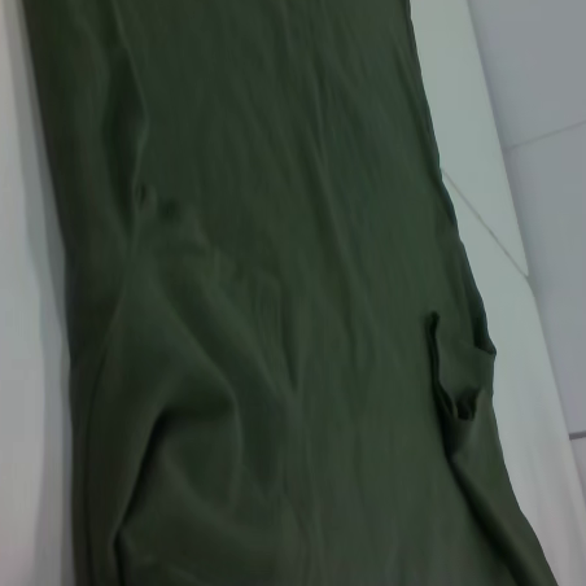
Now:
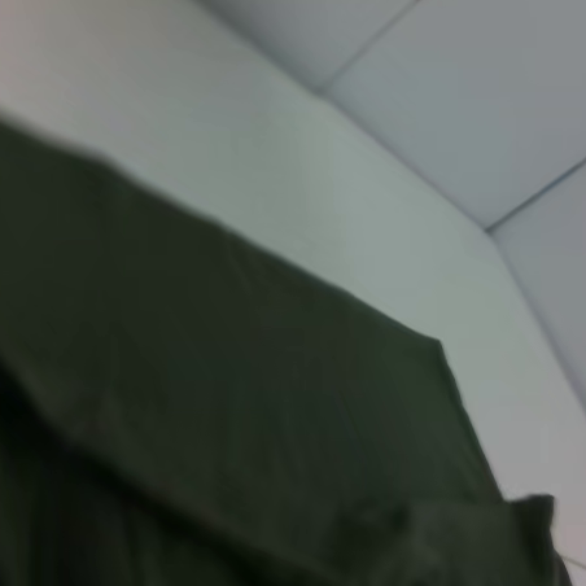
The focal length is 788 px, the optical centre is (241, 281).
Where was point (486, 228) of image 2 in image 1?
out of view
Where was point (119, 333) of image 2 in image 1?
out of view
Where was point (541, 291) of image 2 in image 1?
out of view
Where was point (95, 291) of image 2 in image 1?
out of view
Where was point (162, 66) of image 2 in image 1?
out of view
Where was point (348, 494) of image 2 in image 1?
[329, 45]
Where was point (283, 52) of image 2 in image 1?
out of view
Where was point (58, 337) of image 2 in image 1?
out of view
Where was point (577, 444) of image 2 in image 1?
[480, 126]
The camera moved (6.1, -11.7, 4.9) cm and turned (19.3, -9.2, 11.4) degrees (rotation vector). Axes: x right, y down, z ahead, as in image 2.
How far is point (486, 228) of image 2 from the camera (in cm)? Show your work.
Match in image 1: out of view, so can't triangulate
Depth by eye ≈ 119.4 cm
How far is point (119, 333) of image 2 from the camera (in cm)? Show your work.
Match in image 1: out of view, so can't triangulate
Depth by eye ≈ 39.1 cm
